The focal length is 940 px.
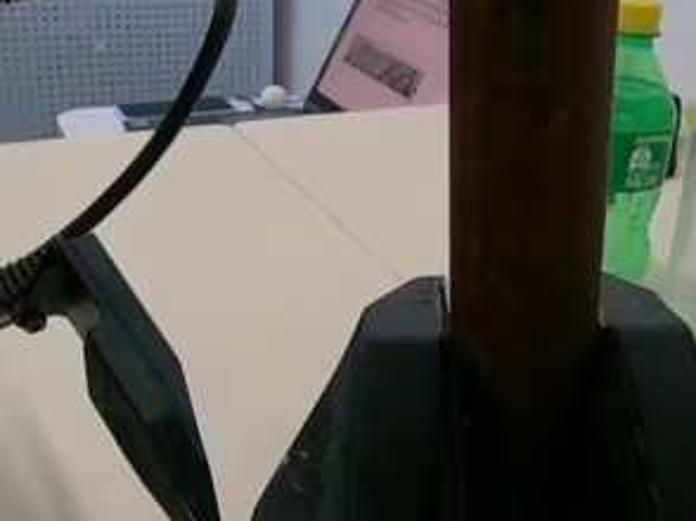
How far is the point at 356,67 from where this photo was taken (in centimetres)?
127.8

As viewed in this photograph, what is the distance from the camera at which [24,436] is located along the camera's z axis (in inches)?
14.14

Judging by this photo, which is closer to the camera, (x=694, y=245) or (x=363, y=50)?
(x=694, y=245)

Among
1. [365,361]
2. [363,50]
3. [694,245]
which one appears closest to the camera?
[365,361]

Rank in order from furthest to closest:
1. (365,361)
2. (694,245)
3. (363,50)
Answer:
(363,50), (694,245), (365,361)

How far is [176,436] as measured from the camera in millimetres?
180

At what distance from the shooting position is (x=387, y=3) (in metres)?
1.24

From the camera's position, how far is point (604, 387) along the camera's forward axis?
0.07 metres

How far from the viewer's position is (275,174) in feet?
2.10

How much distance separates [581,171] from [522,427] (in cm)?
2.1

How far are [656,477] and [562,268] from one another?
0.055 ft

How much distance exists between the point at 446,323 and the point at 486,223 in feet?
0.04

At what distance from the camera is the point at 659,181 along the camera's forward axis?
48.2cm

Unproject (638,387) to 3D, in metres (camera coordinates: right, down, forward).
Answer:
(0.022, 0.009, 0.069)

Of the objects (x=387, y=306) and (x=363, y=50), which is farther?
(x=363, y=50)

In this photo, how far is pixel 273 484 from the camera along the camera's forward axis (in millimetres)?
68

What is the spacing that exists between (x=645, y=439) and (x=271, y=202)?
1.756ft

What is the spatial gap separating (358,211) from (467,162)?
1.684ft

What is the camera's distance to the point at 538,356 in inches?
2.87

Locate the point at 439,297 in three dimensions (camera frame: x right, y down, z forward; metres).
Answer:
(0.008, 0.003, 0.085)

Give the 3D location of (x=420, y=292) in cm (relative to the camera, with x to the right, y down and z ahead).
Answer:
(0.7, 0.3, 8.5)
